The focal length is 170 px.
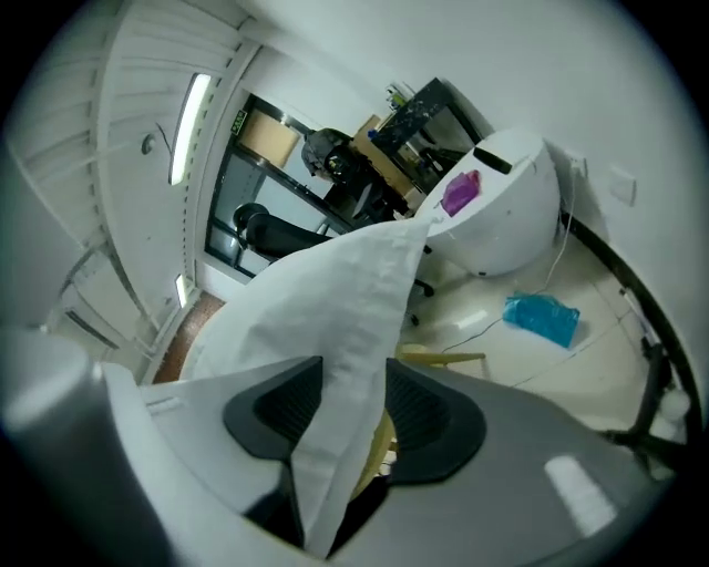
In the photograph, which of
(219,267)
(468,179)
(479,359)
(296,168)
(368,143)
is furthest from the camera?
(219,267)

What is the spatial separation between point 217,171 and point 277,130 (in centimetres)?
124.3

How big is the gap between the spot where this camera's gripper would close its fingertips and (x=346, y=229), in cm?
293.5

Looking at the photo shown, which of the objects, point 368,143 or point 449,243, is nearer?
point 449,243

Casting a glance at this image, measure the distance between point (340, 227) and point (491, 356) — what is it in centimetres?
280.3

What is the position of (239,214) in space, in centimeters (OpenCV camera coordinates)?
(-53.5, -29.6, 66.2)

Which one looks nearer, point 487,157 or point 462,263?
point 487,157

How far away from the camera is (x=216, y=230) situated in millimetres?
2940

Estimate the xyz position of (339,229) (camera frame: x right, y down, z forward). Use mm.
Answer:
(-285, -876, 2967)

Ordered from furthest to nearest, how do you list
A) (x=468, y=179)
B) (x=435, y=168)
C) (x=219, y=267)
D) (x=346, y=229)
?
(x=219, y=267) > (x=346, y=229) > (x=435, y=168) > (x=468, y=179)

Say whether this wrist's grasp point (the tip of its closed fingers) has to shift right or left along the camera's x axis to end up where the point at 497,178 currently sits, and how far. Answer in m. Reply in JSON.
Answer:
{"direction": "right", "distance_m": 0.477}

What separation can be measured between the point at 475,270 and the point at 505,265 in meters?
0.150

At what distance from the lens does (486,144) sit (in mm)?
476

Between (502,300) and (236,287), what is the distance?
4736 mm

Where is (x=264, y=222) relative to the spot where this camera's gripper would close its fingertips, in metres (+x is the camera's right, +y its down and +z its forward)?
(-0.342, -0.268, 0.475)

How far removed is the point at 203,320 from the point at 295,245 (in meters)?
4.741

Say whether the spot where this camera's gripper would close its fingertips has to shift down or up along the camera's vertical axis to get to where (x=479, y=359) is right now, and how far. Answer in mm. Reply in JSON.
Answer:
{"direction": "down", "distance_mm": 321}

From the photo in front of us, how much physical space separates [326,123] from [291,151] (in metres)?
0.759

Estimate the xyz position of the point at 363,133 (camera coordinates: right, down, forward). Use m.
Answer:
(0.098, -1.649, 1.561)

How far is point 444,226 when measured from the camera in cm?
58.1

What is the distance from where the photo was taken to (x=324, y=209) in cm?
264.8

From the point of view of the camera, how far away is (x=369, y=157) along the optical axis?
1.754m

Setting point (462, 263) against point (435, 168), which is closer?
point (462, 263)

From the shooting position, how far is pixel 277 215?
108.23 inches

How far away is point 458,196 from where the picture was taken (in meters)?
0.536

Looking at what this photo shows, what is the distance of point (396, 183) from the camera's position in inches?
76.45

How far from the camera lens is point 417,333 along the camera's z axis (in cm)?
99.1
